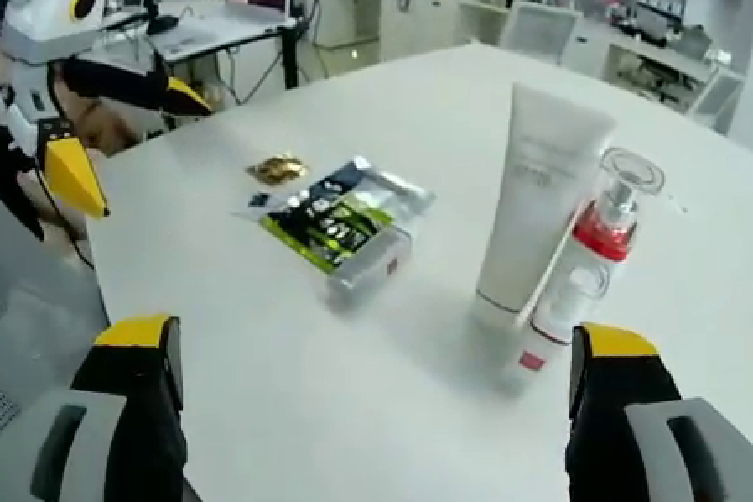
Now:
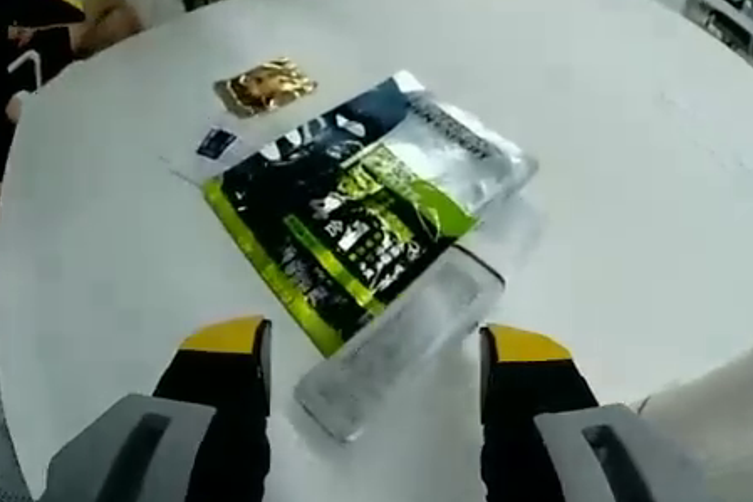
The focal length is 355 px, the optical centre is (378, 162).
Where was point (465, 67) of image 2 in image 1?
[394, 150]
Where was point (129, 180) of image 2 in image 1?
[208, 221]
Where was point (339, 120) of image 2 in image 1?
[326, 184]
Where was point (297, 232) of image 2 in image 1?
[314, 234]
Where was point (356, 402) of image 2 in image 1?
[353, 278]
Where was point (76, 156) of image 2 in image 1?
[157, 210]
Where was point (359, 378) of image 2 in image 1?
[354, 270]
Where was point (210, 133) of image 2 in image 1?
[255, 195]
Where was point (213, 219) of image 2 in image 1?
[268, 233]
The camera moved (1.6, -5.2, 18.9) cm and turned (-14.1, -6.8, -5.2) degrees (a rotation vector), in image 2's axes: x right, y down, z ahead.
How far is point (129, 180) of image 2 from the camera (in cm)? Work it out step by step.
Same point in image 1: (208, 221)
Lens distortion: too large to triangulate
Depth by eye ≈ 18.6 cm
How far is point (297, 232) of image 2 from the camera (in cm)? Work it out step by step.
Same point in image 1: (314, 234)
Lens distortion: small
Corrected for the turn = (314, 234) rotated by (14.1, 6.8, 5.2) degrees = (356, 141)
Shift in y = 141 − 232 = -91 px
Pixels from centre = 141 − 162 = -21 px
Depth = (focal length × move down − pixels from centre × move ahead) ÷ shift = (355 × (-5.2) − (-21) × 18.9) ÷ (-91) = (-1846 − (-396.9)) ÷ (-91) = -1449.1 ÷ (-91) = 15.9 cm
